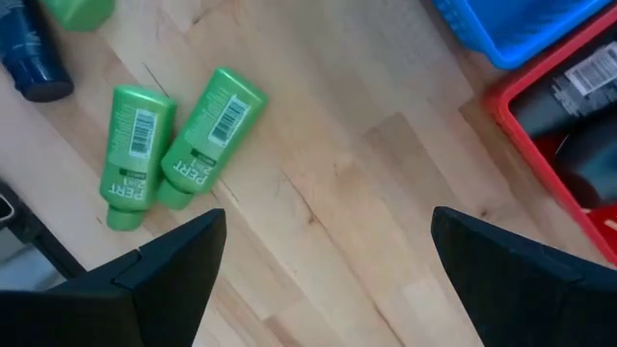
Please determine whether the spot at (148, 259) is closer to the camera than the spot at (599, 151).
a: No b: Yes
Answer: b
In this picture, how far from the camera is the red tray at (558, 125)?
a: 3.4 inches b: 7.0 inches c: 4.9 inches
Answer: b
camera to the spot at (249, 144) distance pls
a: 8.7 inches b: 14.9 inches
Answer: a
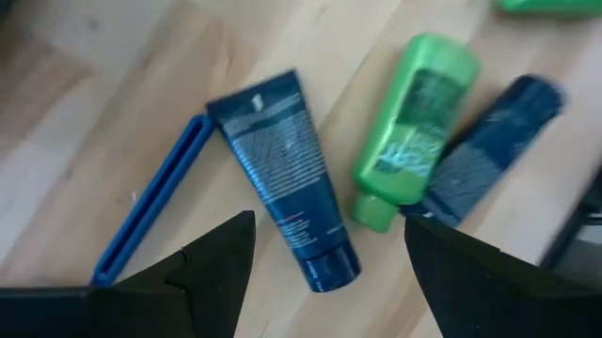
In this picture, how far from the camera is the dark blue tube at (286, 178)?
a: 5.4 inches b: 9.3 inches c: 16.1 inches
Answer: a
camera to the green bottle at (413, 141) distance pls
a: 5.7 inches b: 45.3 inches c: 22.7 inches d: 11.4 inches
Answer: a
